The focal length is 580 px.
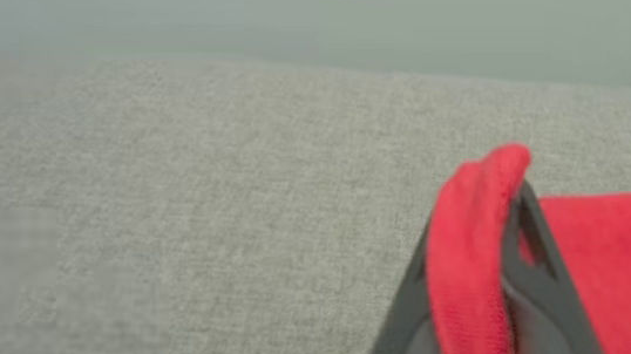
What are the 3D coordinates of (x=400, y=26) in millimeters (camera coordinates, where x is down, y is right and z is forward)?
(-147, 81, 551)

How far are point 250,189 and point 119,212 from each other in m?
0.043

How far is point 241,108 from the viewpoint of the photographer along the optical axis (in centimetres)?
26.4

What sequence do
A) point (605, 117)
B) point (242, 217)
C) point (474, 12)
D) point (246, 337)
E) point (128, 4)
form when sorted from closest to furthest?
1. point (246, 337)
2. point (242, 217)
3. point (605, 117)
4. point (474, 12)
5. point (128, 4)

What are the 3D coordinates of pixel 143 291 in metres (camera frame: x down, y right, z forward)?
(0.034, -0.049, 0.190)

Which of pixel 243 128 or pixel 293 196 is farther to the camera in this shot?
pixel 243 128

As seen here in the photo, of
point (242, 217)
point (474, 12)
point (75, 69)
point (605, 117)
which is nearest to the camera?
point (242, 217)

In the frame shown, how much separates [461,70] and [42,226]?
1.445 ft

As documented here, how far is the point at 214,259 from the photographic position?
0.195 m

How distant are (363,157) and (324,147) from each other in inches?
0.67

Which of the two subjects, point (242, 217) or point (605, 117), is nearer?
point (242, 217)

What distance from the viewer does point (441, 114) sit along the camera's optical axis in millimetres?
249

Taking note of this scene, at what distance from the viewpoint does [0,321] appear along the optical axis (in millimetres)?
188

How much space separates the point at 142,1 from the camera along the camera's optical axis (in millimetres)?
593

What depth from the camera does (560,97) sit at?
0.840 ft

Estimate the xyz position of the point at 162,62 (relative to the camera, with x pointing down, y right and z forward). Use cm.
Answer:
(-5.8, -7.4, 31.2)

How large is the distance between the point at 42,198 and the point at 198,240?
6.2cm

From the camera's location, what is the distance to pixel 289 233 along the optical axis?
0.653 feet

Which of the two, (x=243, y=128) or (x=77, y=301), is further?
(x=243, y=128)

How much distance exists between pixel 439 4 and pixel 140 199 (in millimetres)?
392

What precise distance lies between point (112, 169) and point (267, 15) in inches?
14.67

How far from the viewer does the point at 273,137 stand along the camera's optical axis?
0.243 m

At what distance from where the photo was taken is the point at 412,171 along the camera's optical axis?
8.57 inches
